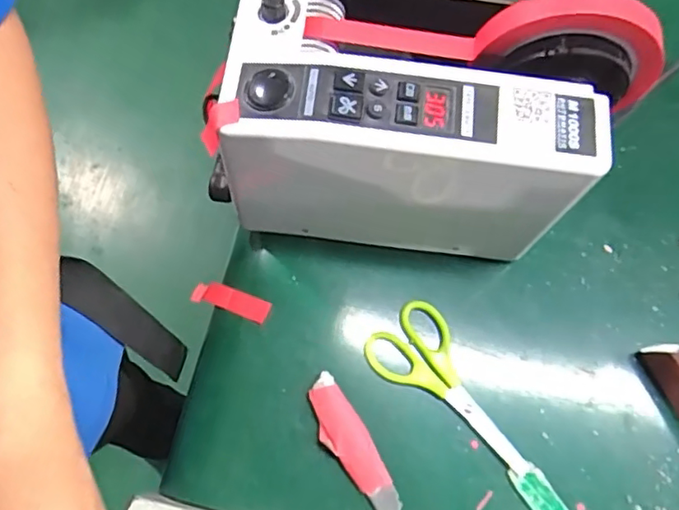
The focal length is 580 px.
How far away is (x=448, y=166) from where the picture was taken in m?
0.31

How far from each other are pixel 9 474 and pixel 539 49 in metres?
0.31

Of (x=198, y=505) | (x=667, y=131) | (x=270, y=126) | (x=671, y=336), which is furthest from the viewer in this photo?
(x=667, y=131)

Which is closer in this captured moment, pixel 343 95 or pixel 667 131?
pixel 343 95

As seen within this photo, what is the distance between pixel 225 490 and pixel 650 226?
364mm

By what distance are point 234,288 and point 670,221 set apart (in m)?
0.33

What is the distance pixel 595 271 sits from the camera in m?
0.43

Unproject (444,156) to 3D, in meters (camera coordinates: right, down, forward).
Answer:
(0.054, -0.051, 0.298)

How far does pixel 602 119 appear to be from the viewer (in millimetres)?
308

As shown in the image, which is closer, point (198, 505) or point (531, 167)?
point (531, 167)

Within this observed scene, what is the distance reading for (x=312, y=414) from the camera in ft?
1.28

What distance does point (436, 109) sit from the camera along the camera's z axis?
0.30 meters

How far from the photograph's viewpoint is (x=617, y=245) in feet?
1.44

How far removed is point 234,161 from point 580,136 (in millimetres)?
187

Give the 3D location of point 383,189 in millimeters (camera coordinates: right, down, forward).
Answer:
(26, -39, 347)

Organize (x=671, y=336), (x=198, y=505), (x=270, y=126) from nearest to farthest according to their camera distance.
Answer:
(x=270, y=126) < (x=198, y=505) < (x=671, y=336)

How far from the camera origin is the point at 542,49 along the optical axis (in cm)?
31.3

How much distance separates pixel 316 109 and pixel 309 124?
0.44 inches

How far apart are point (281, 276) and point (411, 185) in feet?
0.43

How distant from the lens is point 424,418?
15.58 inches

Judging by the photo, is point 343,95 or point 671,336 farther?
point 671,336

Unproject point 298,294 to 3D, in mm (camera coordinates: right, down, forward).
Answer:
(-30, 28, 417)

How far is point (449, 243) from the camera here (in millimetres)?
410
